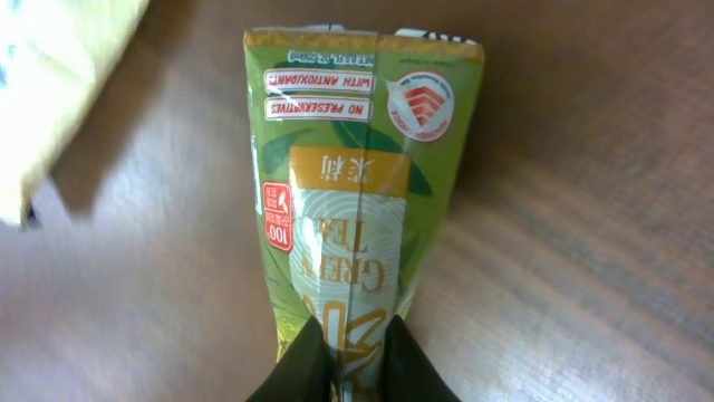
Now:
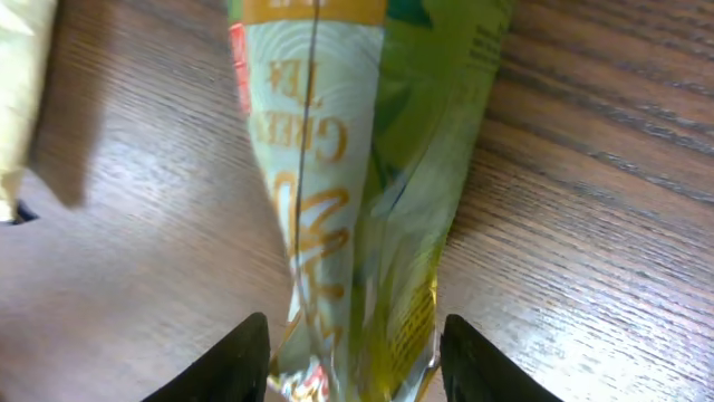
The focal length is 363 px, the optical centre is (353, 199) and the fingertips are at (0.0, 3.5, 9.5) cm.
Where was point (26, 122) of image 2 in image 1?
[62, 145]
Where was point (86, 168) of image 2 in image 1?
[98, 187]
